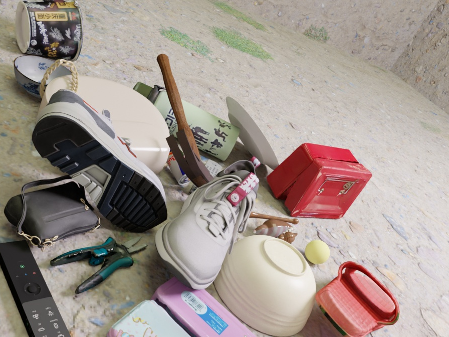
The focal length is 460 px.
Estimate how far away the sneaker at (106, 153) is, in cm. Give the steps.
Opposite edges: (45, 105), (164, 221)
Actual size across the view ≈ 22.3 cm
Size in pixels = √((164 − 45)² + (221 − 105)²) = 166 px
Distance = focal length × actual size / size in pixels = 460 × 22.3 / 166 = 61.8 cm
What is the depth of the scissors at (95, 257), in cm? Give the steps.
Opposite edges: (50, 264), (146, 245)
Actual size across the view ≈ 12.2 cm
Size in pixels = √((146 − 50)² + (264 − 245)²) = 98 px
Distance = focal length × actual size / size in pixels = 460 × 12.2 / 98 = 57.3 cm
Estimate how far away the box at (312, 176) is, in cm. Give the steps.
Opposite edges: (290, 215), (353, 154)
Actual size across the view ≈ 17.3 cm
Size in pixels = √((353 − 290)² + (215 − 154)²) = 88 px
Distance = focal length × actual size / size in pixels = 460 × 17.3 / 88 = 90.4 cm
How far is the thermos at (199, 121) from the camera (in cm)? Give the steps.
Opposite edges: (132, 88), (235, 142)
Actual size across the view ≈ 23.6 cm
Size in pixels = √((235 − 132)² + (142 − 88)²) = 116 px
Distance = focal length × actual size / size in pixels = 460 × 23.6 / 116 = 93.6 cm
